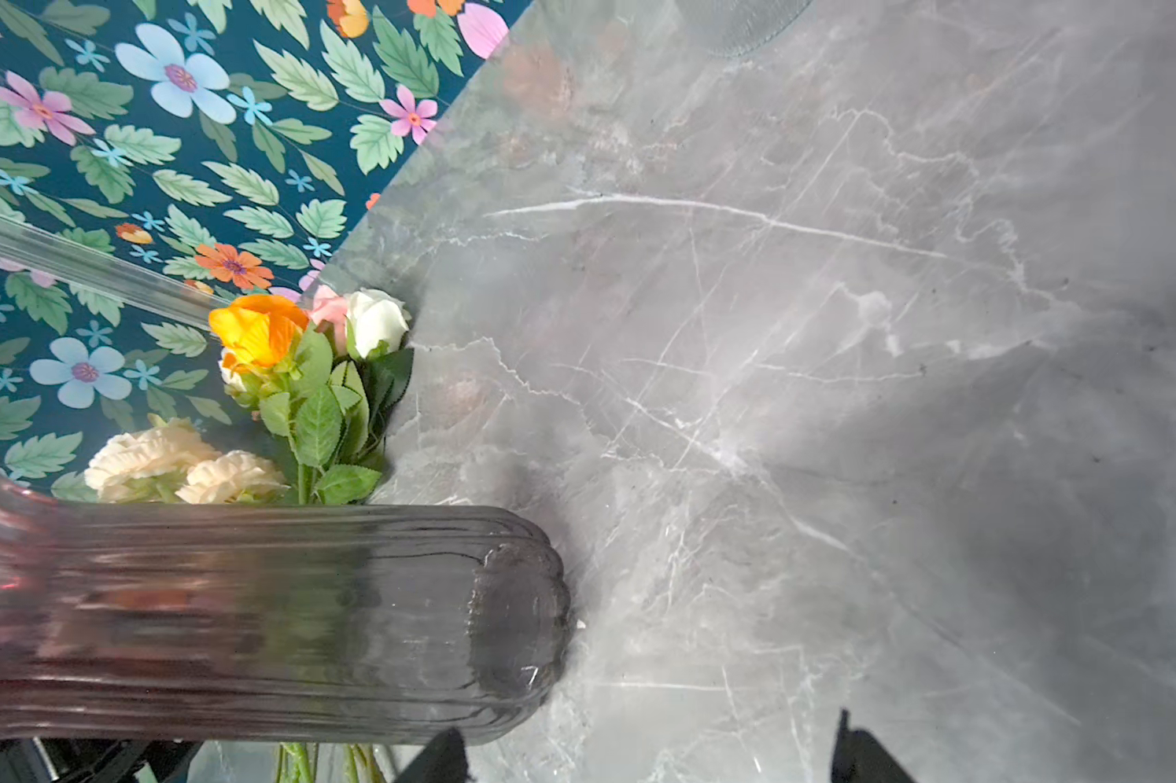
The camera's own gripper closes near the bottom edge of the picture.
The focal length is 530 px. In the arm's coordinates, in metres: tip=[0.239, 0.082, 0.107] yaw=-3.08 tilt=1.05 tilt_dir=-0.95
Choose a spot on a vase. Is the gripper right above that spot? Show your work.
Vase: at (48, 617)
Spot straight below the gripper: (856, 718)
Gap right in the image ≈ -0.150 m
Gap up in the image ≈ 0.027 m
Image right, in the arm's axes = (cos(yaw), sin(yaw)) = (cos(-3.08), sin(-3.08)) = (-0.998, -0.062)
Image up, in the arm's axes = (-sin(yaw), cos(yaw)) = (0.062, -0.998)
Move = gap right × image right + gap up × image up = -0.150 × (-0.998, -0.062) + 0.027 × (0.062, -0.998) = (0.151, -0.018) m
New position = tip + move = (0.239, 0.082) + (0.151, -0.018) = (0.390, 0.064) m
Distance to move = √(0.151² + (-0.018)²) = 0.152 m
Lined up (within 0.02 m)? 0.152 ≥ 0.02, so no
